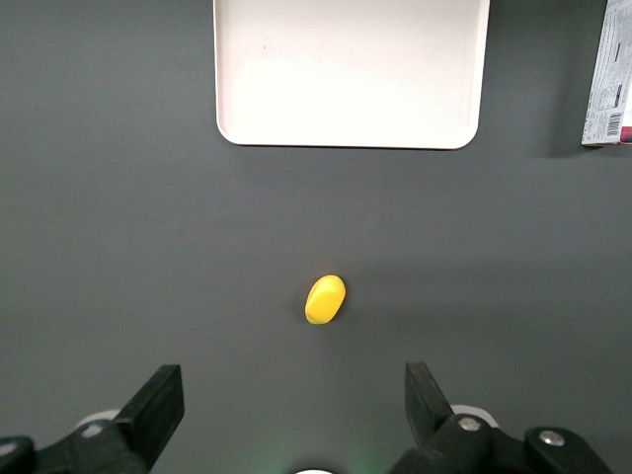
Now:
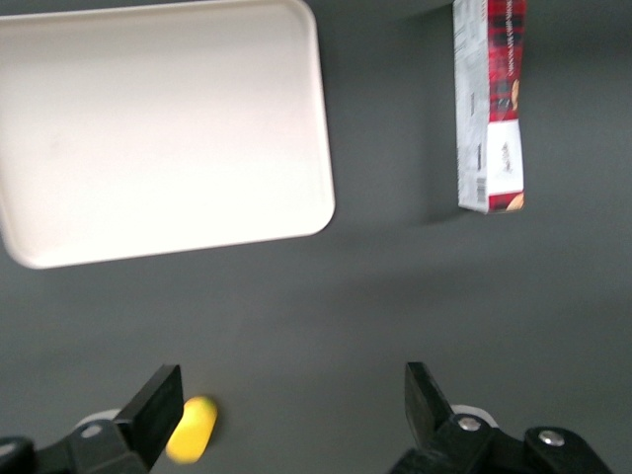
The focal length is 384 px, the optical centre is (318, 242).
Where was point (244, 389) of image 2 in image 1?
[369, 274]
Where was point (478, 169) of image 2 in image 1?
[614, 107]
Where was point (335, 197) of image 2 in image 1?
[478, 122]
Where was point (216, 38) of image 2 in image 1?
out of view
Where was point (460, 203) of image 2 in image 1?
[584, 142]
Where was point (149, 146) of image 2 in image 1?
[334, 58]
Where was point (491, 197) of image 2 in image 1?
[624, 129]
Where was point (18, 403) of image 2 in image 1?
[193, 251]
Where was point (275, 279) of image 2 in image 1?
[414, 184]
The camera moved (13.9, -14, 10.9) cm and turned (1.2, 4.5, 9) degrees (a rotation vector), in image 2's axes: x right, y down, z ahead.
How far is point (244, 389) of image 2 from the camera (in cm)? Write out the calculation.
In image 1: (369, 274)
Lens distortion: small
With the camera's turn undone = (369, 274) rotated by (-1.2, -4.5, -9) degrees = (344, 276)
Shift in y = 276 - 389 = -113 px
Pixels from centre = 276 - 242 = 34 px
Depth = (focal length * move down - pixels from centre * move ahead) / shift = (384 * (-14) - 34 * 10.9) / (-113) = (-5376 - 370.6) / (-113) = -5746.6 / (-113) = 50.9 cm
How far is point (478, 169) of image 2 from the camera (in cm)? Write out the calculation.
In image 1: (614, 107)
Lens distortion: small
With the camera's turn undone = (614, 107) rotated by (-1.2, -4.5, -9) degrees = (545, 83)
Shift in y = 83 - 169 = -86 px
Pixels from centre = 83 - 242 = -159 px
Depth = (focal length * move down - pixels from centre * move ahead) / shift = (384 * (-14) - (-159) * 10.9) / (-86) = (-5376 - (-1733.1)) / (-86) = -3642.9 / (-86) = 42.4 cm
